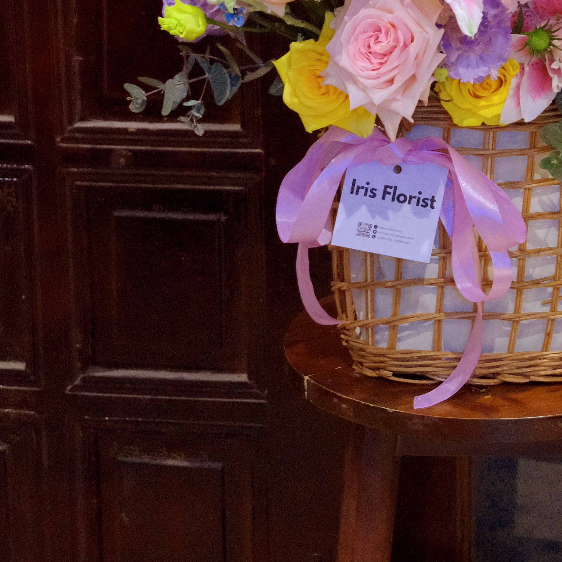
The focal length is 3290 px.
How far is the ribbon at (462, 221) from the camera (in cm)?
250.4
